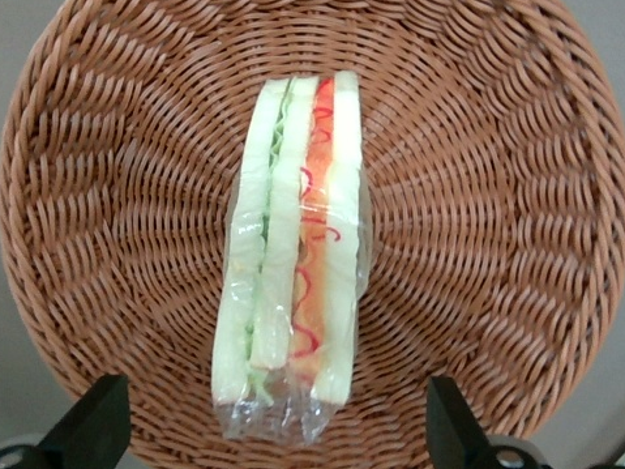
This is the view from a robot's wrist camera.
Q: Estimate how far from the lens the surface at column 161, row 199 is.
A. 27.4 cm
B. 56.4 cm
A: A
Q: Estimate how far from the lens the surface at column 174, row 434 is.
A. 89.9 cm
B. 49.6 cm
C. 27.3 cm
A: C
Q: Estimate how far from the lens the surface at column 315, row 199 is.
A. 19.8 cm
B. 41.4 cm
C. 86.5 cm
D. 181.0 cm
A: A
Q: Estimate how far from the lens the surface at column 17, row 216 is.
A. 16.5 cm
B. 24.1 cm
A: B
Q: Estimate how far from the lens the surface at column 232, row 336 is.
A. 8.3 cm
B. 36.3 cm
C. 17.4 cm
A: C
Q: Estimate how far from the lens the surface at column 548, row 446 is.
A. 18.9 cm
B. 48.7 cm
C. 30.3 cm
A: C
